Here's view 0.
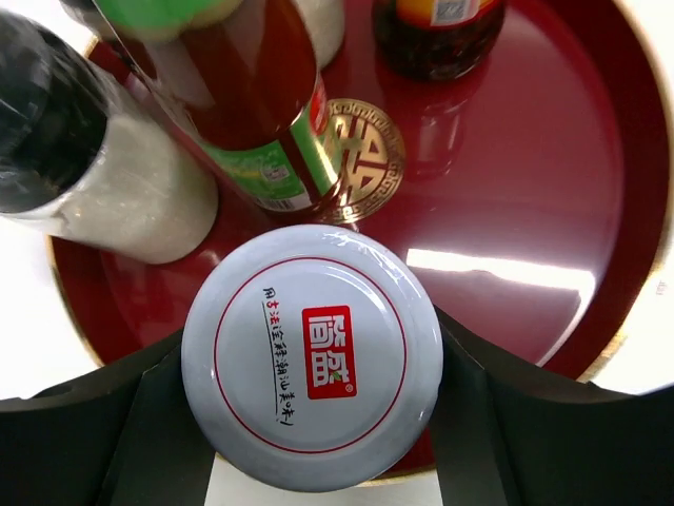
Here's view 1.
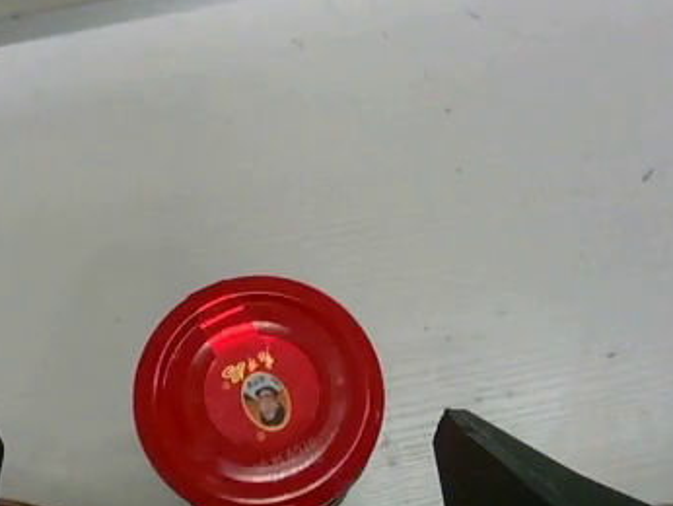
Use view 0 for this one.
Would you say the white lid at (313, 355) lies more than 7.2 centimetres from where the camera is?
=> yes
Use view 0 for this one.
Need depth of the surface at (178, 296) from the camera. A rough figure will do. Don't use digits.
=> twenty-one centimetres
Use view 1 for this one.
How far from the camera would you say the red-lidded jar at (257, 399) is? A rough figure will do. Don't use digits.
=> nineteen centimetres
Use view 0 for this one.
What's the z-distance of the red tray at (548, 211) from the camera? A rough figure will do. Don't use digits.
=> twenty centimetres
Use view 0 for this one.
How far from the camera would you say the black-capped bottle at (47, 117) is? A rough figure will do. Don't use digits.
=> twelve centimetres
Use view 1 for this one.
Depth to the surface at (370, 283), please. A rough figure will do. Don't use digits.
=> thirty-five centimetres
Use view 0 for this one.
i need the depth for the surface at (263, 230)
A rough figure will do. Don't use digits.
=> twenty-two centimetres
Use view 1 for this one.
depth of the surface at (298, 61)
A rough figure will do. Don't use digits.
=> forty centimetres
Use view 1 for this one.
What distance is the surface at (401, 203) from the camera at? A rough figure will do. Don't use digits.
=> thirty-seven centimetres
